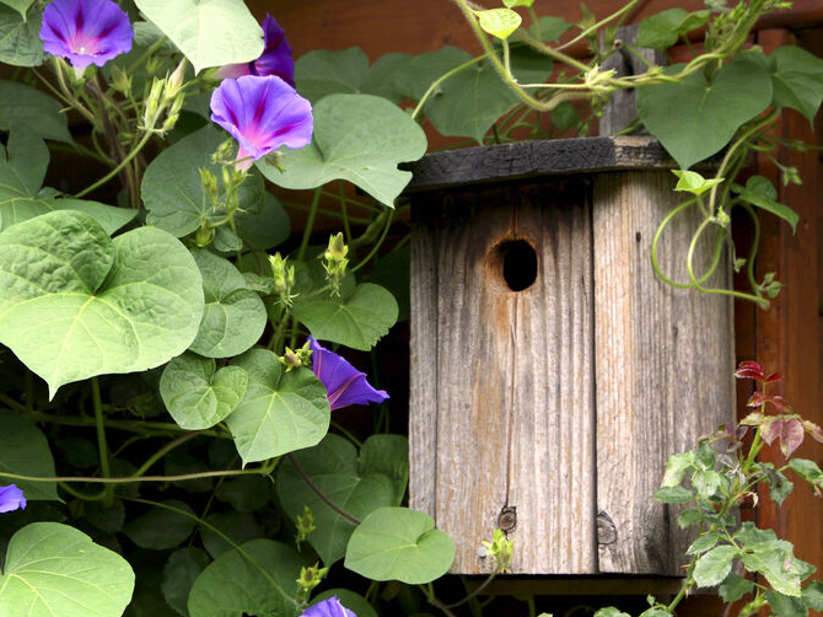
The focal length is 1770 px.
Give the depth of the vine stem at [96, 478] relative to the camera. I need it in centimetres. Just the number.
104.5

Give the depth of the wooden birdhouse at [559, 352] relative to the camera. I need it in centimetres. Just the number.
104.7

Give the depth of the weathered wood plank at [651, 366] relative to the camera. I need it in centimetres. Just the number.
102.8

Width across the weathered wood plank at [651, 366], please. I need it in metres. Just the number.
0.080

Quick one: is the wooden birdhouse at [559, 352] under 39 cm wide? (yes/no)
yes

